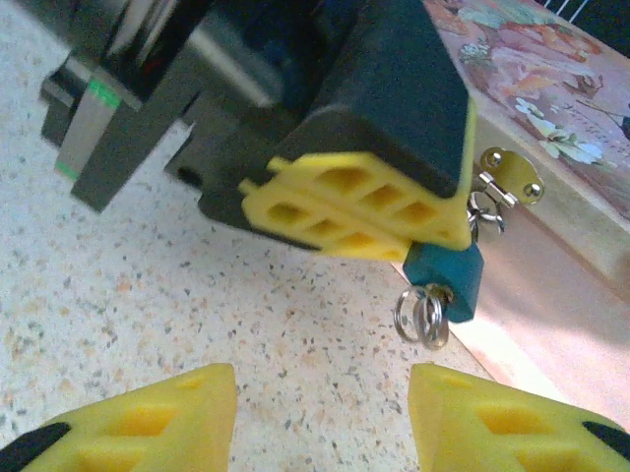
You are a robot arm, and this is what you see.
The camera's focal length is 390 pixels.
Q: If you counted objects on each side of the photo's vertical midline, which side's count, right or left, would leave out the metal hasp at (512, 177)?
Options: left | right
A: left
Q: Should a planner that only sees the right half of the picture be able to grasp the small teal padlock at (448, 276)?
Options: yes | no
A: yes
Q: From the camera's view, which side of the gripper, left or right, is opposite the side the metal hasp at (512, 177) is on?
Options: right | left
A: left
